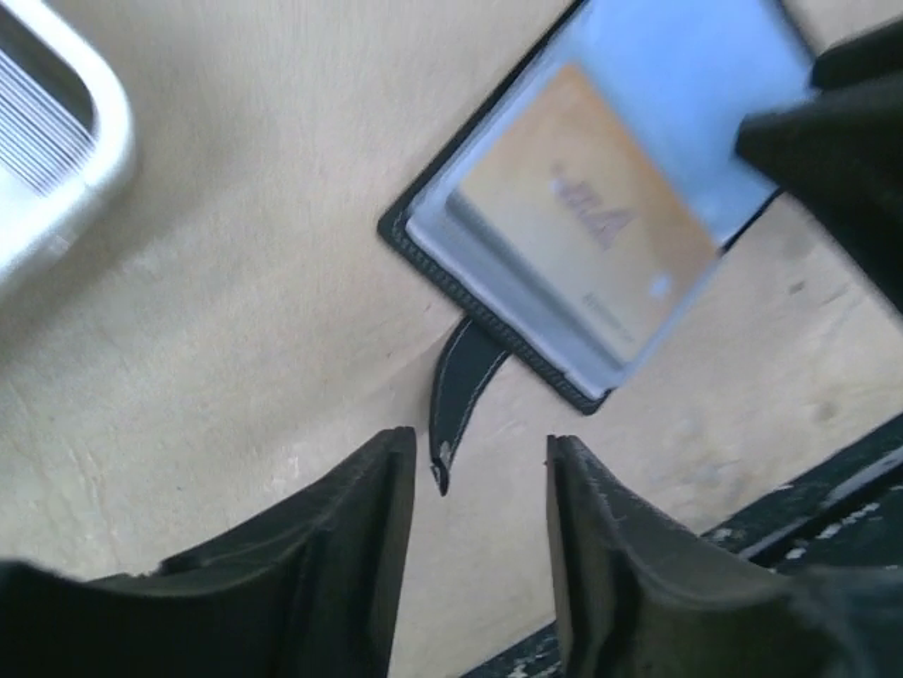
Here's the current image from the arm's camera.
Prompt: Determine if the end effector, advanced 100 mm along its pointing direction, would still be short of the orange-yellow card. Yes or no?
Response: no

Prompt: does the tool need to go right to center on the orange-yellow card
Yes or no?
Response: yes

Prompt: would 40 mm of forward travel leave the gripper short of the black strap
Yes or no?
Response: yes

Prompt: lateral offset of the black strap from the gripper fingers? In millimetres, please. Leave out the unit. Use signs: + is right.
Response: -4

